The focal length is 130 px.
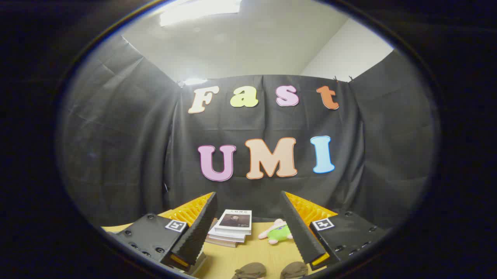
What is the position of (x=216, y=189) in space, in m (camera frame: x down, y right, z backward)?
(0.408, -0.276, -0.916)

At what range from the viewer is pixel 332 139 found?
34.00 inches

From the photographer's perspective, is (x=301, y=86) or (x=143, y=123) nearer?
(x=143, y=123)

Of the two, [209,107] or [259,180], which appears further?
[209,107]

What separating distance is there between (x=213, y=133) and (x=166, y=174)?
61.2 cm

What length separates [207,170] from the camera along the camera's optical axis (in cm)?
96.4

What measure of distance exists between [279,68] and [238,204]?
2589mm

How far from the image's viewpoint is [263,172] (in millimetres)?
899

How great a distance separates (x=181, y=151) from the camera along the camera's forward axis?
102.2 cm

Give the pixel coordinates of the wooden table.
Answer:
(258, 253)

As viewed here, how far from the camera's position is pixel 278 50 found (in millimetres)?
1550

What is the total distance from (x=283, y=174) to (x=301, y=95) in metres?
0.81

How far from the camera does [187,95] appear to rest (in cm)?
122.0

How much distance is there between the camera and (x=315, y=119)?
0.93 m

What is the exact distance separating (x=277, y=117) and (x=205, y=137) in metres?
0.64

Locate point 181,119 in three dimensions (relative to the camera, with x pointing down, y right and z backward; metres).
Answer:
(-0.289, -0.705, -1.115)

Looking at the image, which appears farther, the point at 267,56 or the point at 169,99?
the point at 267,56

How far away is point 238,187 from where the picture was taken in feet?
2.94
